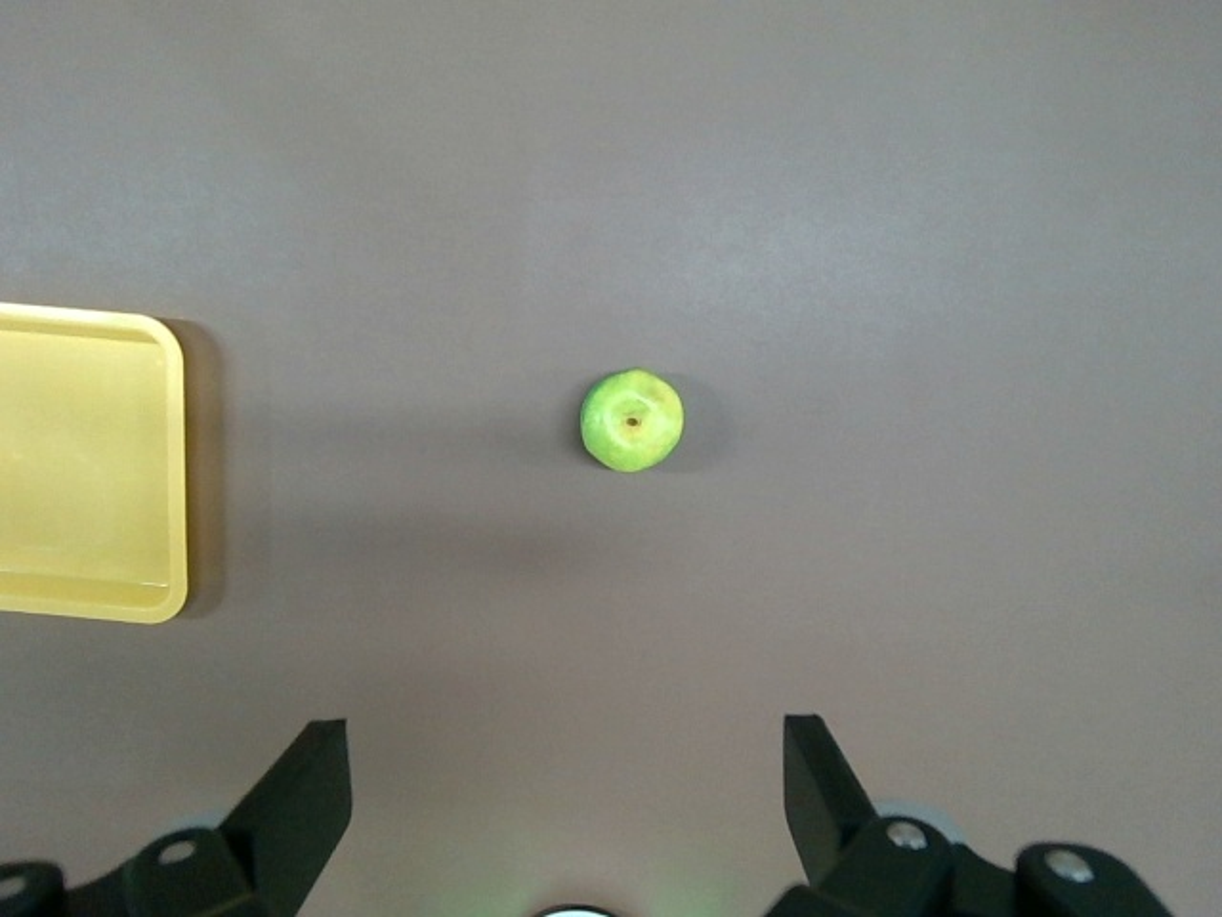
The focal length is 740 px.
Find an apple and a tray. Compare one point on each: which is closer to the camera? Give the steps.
Apple: pixel (631, 409), depth ~ 55.1 cm
Tray: pixel (90, 381), depth ~ 62.2 cm
Compare the depths: 55.1 < 62.2
Answer: apple
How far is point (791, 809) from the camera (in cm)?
14.3
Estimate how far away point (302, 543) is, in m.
0.65
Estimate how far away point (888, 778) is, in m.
0.66
